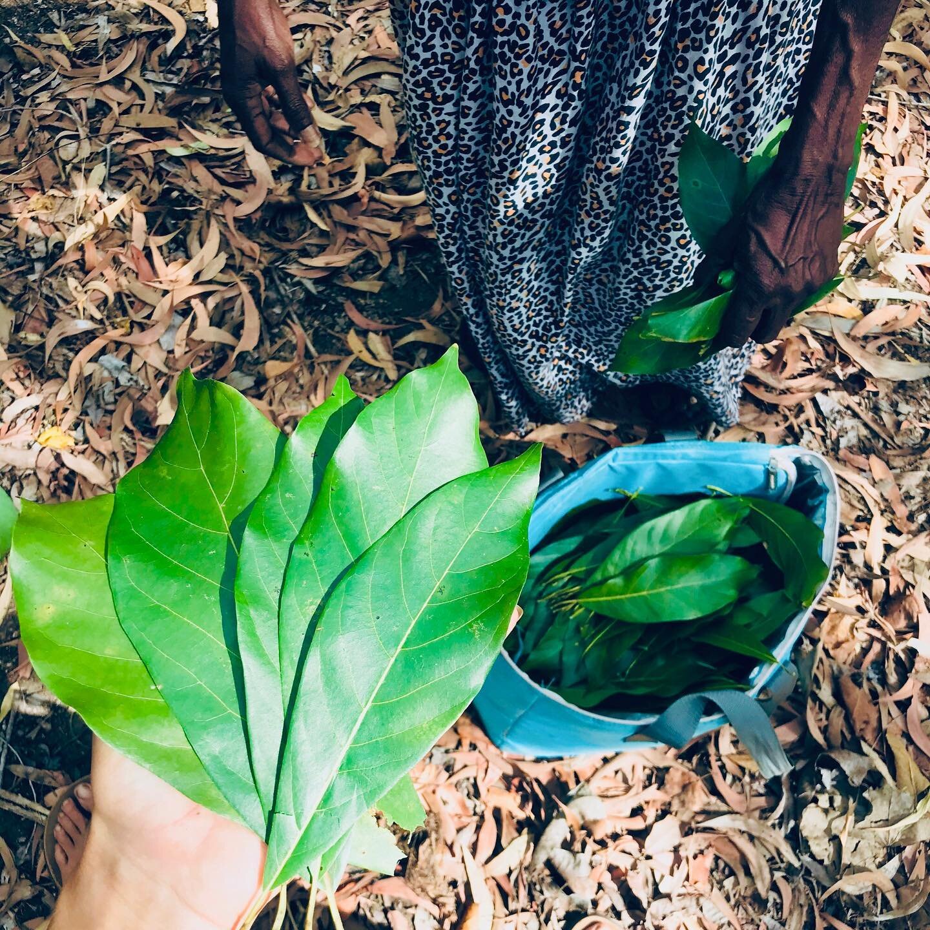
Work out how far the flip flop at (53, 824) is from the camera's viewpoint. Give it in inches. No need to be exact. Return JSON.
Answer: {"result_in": 35}
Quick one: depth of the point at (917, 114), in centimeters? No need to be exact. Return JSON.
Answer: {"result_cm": 122}
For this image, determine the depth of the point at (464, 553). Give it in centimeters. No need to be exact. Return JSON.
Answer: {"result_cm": 50}
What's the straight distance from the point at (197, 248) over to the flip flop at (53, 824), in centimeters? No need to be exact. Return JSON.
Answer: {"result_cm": 63}
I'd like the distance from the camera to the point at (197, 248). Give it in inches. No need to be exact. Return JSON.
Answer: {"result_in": 45}
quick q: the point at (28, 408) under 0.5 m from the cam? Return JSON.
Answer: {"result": false}
